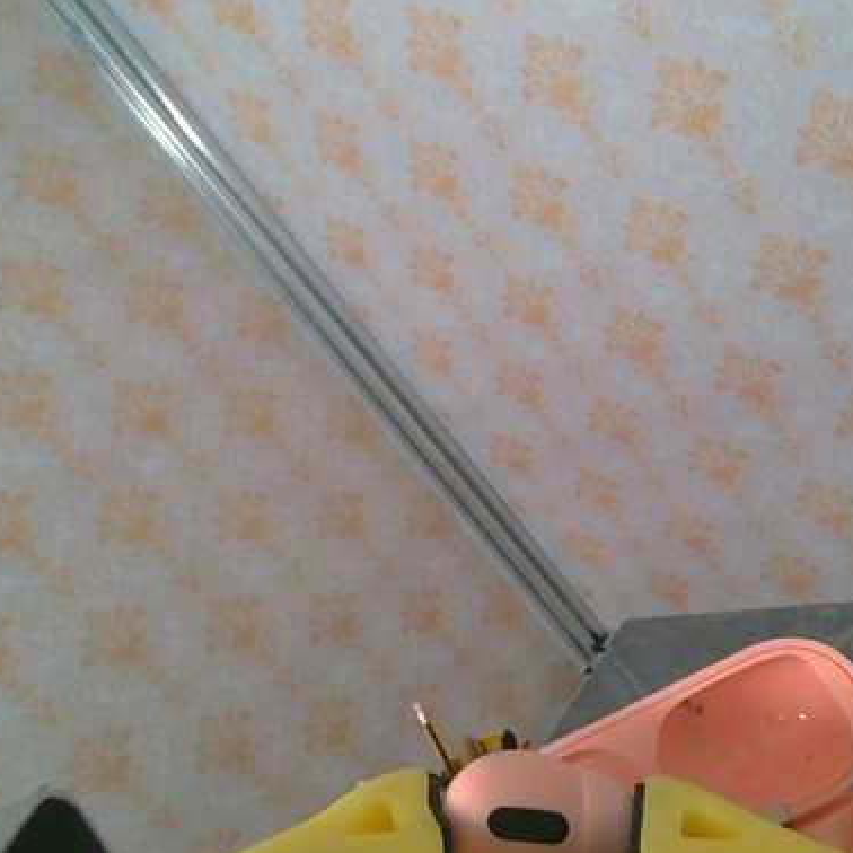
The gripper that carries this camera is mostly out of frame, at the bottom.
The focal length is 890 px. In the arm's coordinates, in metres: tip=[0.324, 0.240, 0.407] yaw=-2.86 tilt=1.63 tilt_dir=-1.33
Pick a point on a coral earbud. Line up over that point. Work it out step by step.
Coral earbud: pixel (533, 831)
Going straight down, the gripper lands at: (556, 827)
Error right in the picture ~ 0.003 m
Error up in the picture ~ -0.008 m
Picture right, in the arm's axes = (cos(yaw), sin(yaw)) = (cos(-2.86), sin(-2.86)) = (-0.961, -0.278)
Picture up, in the arm's axes = (-sin(yaw), cos(yaw)) = (0.278, -0.961)
Move = error right * picture right + error up * picture up = 0.003 * (-0.961, -0.278) + (-0.008) * (0.278, -0.961) = (-0.005, 0.007) m
New position = tip + move = (0.324, 0.240) + (-0.005, 0.007) = (0.319, 0.247) m
Length of the move = sqrt((-0.005)**2 + 0.007**2) = 0.009 m
Already lined up (within 0.02 m)? 0.009 < 0.02, so yes
